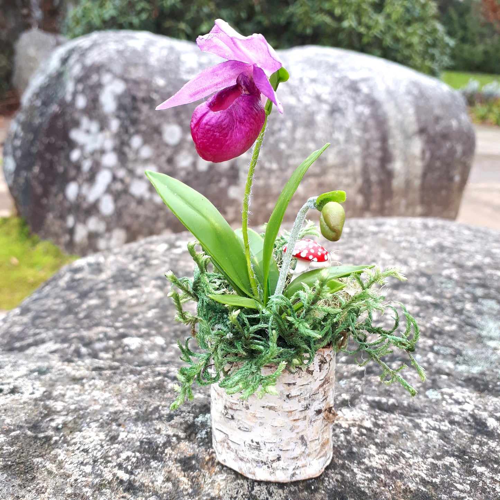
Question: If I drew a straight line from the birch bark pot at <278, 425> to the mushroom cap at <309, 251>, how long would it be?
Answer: 8.9 centimetres

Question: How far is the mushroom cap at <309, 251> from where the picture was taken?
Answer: 37.5 centimetres

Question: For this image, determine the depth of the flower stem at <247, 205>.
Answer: 35.0 centimetres

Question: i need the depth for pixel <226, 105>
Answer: 31.5 centimetres

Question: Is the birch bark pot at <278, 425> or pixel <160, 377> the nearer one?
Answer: The birch bark pot at <278, 425>

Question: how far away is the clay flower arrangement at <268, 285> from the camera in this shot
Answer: 37.6 centimetres

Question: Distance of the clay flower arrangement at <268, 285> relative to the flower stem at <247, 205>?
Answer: 4.8 centimetres

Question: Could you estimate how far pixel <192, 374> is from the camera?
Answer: 35.3 centimetres

